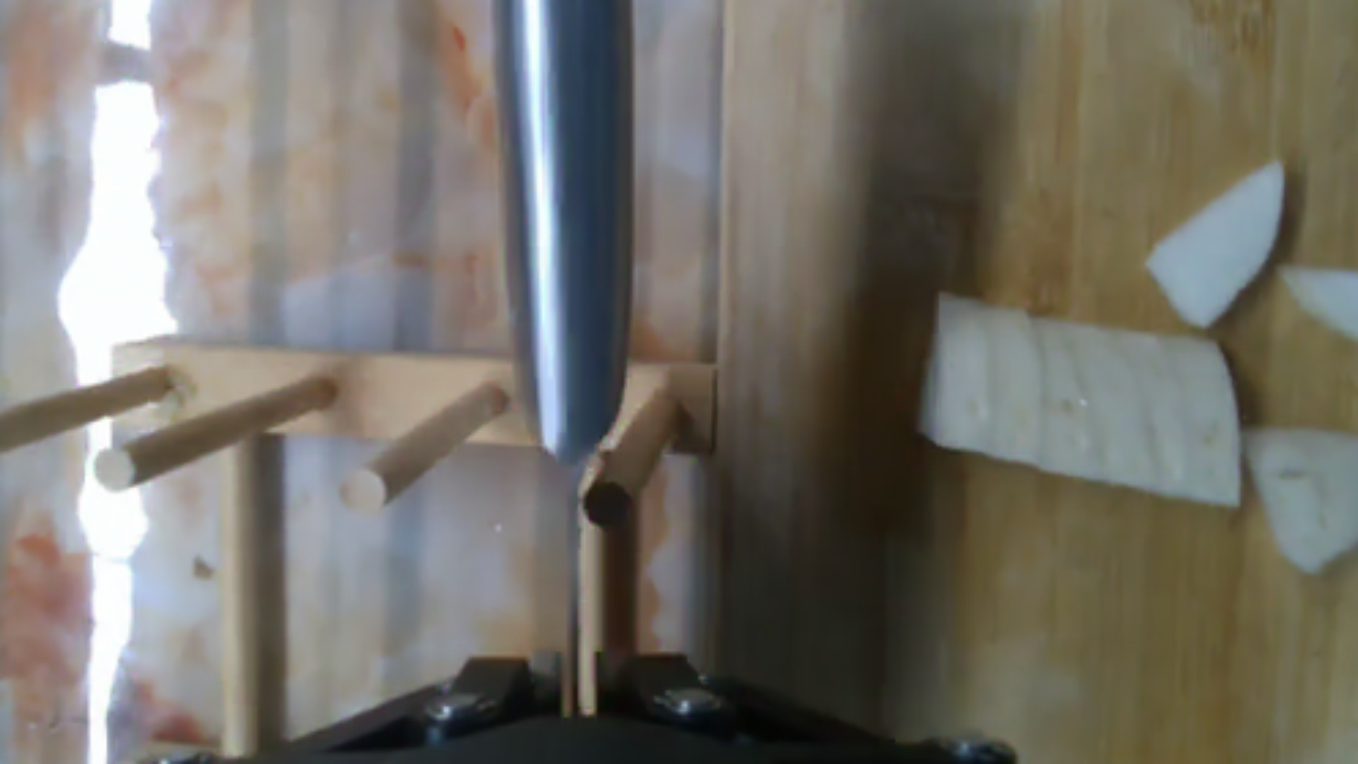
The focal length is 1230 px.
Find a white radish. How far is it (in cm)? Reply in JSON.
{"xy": [1206, 261], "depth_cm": 26.8}
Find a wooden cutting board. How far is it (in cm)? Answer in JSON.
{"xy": [1036, 47], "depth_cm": 27.5}
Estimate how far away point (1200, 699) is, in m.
0.283
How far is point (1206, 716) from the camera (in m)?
0.283
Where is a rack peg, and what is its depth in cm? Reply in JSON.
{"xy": [124, 466], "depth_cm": 23.6}
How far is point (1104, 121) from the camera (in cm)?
27.4
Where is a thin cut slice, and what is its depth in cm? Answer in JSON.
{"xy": [1334, 480], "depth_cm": 27.0}
